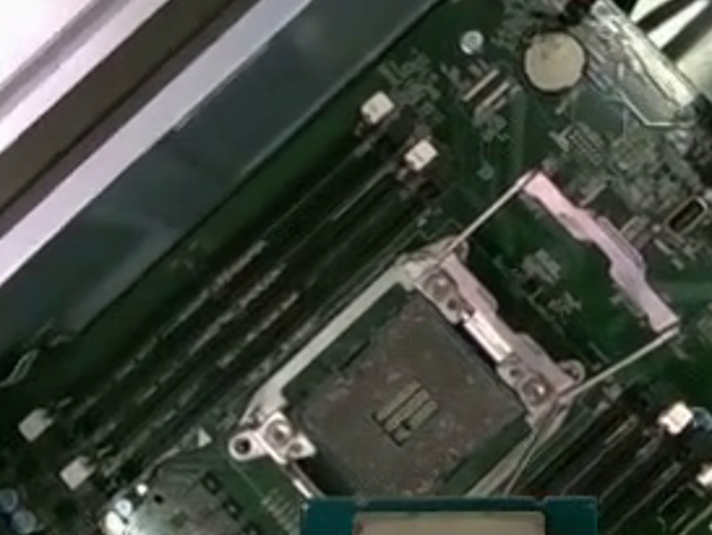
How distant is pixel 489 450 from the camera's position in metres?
0.34

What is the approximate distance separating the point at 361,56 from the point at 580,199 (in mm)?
86

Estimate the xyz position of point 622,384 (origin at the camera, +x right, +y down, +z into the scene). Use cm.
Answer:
(8.7, 3.8, 33.7)

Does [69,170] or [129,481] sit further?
[129,481]

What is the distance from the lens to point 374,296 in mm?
340

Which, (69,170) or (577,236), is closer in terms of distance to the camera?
(69,170)

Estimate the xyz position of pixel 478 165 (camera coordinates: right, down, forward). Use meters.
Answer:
(0.041, -0.034, 0.341)

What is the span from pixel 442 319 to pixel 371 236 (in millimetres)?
36

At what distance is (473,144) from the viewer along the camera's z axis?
34.1 centimetres

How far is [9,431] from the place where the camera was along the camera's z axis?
1.136 feet

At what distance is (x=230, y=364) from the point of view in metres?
0.34

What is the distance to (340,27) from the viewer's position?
27.8 centimetres

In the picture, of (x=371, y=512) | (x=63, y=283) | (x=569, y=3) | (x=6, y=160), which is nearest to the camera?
(x=371, y=512)

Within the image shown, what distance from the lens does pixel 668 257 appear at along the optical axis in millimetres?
338

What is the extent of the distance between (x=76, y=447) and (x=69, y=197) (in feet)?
0.53

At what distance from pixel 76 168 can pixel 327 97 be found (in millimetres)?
154

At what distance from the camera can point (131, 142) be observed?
0.20 m
